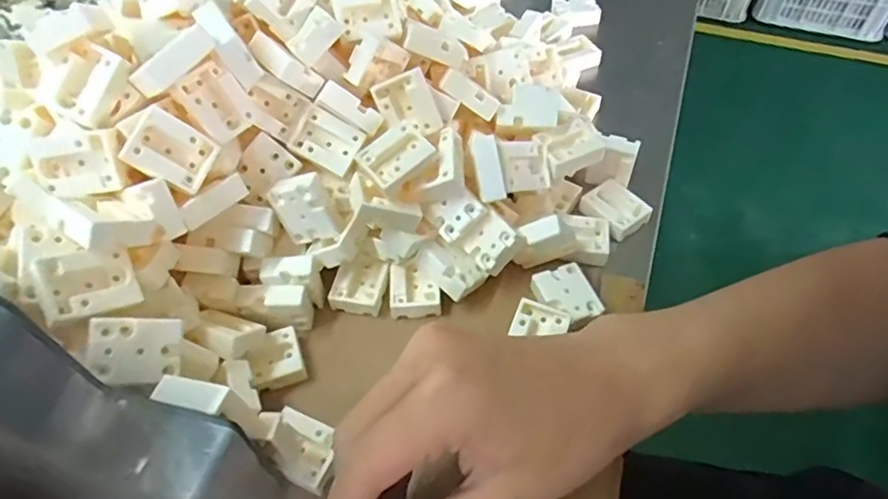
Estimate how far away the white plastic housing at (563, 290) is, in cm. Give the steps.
Opposite edges: (540, 271), (574, 325)
Real size ≈ 3.5 cm
Apparent size = sqrt((574 - 540)^2 + (325 - 271)^2) = 64 px
Focal length ≈ 590 px
Distance = focal length * real size / apparent size = 590 * 3.5 / 64 = 32.3 cm
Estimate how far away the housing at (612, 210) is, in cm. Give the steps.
Opposite edges: (591, 189), (639, 228)
Real size ≈ 3.8 cm
Apparent size = sqrt((639 - 591)^2 + (228 - 189)^2) = 62 px
Distance = focal length * real size / apparent size = 590 * 3.8 / 62 = 36.2 cm
